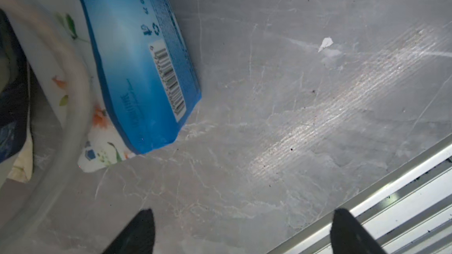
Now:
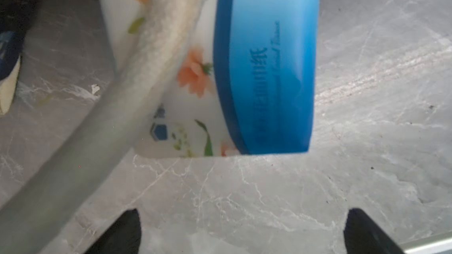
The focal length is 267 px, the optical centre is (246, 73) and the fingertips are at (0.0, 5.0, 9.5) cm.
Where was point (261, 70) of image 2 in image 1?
[129, 105]
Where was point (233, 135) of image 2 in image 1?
[127, 145]
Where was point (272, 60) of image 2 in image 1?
[132, 98]
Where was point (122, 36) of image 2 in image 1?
[58, 108]
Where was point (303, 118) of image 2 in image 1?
[160, 124]
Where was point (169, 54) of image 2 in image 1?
[80, 112]
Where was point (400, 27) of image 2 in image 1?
[269, 43]
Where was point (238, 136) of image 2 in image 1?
[130, 144]
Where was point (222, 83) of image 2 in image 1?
[113, 118]
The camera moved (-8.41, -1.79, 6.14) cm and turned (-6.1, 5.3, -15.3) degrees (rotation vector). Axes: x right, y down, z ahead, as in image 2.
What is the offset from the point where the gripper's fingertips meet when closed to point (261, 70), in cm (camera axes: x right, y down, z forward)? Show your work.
Match in image 1: (129, 105)
Lens distortion: small
Corrected for the turn = (129, 105) rotated by (6.1, -5.3, 15.3) degrees = (98, 41)
Disparity in x = 98 - 261 = -163 px
Pixels from centre = 98 - 246 = -148 px
Depth = (focal length × move right - pixels from centre × move ahead) / disparity = (267 × (-8.41) - (-148) × 6.14) / (-163) = (-2245.47 - (-908.72)) / (-163) = -1336.75 / (-163) = 8.2 cm
Right of the camera = (x - centre x) × depth / focal length = (261 - 246) × 8.2 / 267 = 0.5 cm
Down from the camera = (y - centre y) × depth / focal length = (70 - 73) × 8.2 / 267 = -0.1 cm
Offset = (right, down, depth) - fingertips = (0.5, -0.1, 8.2) - (0.0, 5.0, 9.5) = (0.5, -5.1, -1.3) cm
Between the fingers? no
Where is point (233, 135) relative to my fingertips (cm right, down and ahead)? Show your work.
Match in image 1: (127, 145)
Lens distortion: small
Corrected for the turn = (127, 145) rotated by (6.1, -5.3, 15.3) degrees = (87, 80)
Disparity in x = 87 - 233 = -146 px
Pixels from centre = 87 - 246 = -159 px
Depth = (focal length × move right - pixels from centre × move ahead) / disparity = (267 × (-8.41) - (-159) × 6.14) / (-146) = (-2245.47 - (-976.26)) / (-146) = -1269.21 / (-146) = 8.7 cm
Right of the camera = (x - centre x) × depth / focal length = (233 - 246) × 8.7 / 267 = -0.4 cm
Down from the camera = (y - centre y) × depth / focal length = (135 - 73) × 8.7 / 267 = 2.0 cm
Offset = (right, down, depth) - fingertips = (-0.4, 2.0, 8.7) - (0.0, 5.0, 9.5) = (-0.4, -3.0, -0.8) cm
Between the fingers? no
